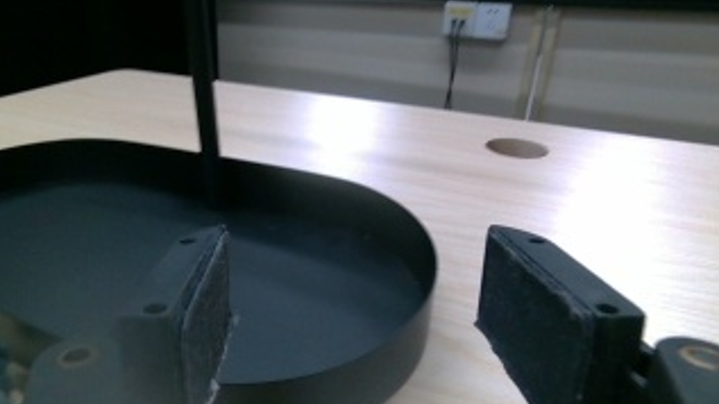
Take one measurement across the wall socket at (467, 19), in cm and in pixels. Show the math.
True size ≈ 16.7 cm
Opposite edges: (443, 18), (509, 22)
Size in the image = √((509 - 443)² + (22 - 18)²) = 66 px
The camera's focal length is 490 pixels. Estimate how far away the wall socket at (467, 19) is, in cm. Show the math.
Depth = focal length · true size / size in the image = 490 · 16.7 / 66 = 124.0 cm
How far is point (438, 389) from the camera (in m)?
0.182
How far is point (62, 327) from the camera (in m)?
0.209
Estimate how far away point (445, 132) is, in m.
0.442
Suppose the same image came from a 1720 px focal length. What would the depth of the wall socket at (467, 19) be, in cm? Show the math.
Depth = focal length · true size / size in the image = 1720 · 16.7 / 66 = 435.2 cm
